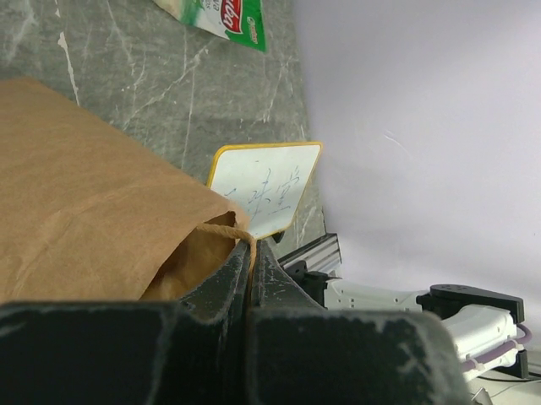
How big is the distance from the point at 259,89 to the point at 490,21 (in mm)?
498

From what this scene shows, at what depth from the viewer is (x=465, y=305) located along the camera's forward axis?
43.6 cm

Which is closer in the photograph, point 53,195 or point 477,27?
point 53,195

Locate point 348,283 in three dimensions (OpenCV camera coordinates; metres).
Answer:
(0.148, 0.149, 0.622)

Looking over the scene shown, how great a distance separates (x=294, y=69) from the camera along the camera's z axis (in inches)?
34.36

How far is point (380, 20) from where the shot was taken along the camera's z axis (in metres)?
0.795

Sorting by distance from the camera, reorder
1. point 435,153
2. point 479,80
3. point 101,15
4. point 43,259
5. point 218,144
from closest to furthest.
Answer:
point 43,259, point 101,15, point 218,144, point 479,80, point 435,153

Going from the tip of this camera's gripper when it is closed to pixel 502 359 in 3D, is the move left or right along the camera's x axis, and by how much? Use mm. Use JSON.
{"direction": "right", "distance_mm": 254}

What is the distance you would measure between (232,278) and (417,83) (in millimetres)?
827

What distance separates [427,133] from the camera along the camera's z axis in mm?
784

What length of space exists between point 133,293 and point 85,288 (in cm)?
2.2

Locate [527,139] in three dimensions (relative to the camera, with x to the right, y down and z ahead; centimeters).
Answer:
(53.1, -13.4, 67.3)

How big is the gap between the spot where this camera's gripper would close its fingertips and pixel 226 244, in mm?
26

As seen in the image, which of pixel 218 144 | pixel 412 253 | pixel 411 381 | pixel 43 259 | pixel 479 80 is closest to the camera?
pixel 411 381

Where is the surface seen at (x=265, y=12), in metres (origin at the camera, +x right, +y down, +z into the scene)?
(-0.012, -0.463, 0.787)

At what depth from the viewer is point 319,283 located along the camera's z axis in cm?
65.1

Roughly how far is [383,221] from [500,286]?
0.300m

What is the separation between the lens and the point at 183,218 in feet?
0.561

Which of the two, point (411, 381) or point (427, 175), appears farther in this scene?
point (427, 175)

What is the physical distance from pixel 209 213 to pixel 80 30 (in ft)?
1.429

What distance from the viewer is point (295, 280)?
73.2 centimetres

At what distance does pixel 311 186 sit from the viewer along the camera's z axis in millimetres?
905

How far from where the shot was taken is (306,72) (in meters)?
0.938

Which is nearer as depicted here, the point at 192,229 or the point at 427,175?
the point at 192,229

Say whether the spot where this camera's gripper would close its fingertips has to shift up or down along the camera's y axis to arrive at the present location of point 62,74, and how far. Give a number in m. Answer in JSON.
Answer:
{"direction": "up", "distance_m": 0.190}

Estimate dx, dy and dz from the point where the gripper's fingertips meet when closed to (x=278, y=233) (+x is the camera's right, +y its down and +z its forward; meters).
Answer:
(0.018, 0.045, 0.590)

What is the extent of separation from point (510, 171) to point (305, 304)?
812 mm
